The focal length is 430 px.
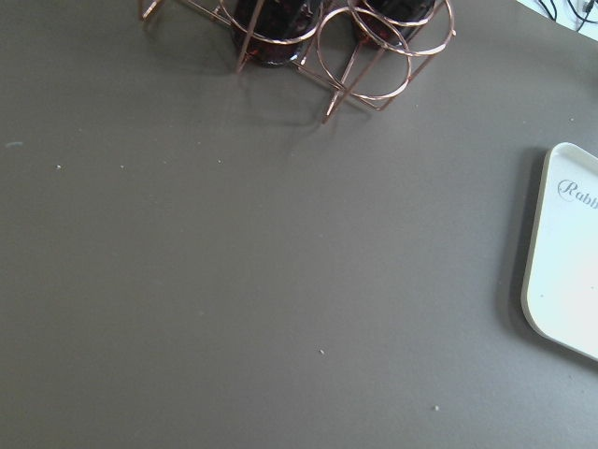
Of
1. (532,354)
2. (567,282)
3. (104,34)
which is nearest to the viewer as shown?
(104,34)

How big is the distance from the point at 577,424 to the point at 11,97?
0.555m

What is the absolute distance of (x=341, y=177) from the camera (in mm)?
389

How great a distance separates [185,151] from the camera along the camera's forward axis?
349mm

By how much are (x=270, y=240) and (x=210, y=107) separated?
0.124 meters

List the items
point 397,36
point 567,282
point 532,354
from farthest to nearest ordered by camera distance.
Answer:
point 567,282
point 532,354
point 397,36

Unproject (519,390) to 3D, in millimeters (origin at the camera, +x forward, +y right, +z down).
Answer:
(393, 200, 148)

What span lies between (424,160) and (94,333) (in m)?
0.321

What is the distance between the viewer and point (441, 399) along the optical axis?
14.40 inches

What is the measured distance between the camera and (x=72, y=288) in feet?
0.981

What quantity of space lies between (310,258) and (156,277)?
12.2cm

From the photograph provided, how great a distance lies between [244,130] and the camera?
1.213ft

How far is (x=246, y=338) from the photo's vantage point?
1.075 feet

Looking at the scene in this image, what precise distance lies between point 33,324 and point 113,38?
228 mm

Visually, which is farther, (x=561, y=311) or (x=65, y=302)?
(x=561, y=311)

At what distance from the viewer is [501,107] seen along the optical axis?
47.3 centimetres

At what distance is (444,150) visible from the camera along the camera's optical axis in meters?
0.434

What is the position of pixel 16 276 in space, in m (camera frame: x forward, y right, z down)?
(0.290, -0.189, 0.033)

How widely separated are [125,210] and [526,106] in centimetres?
43.5

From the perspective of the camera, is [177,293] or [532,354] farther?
[532,354]

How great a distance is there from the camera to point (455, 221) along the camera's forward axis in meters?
0.416

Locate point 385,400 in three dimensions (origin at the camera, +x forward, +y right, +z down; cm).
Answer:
(35.0, 6.9, 14.0)
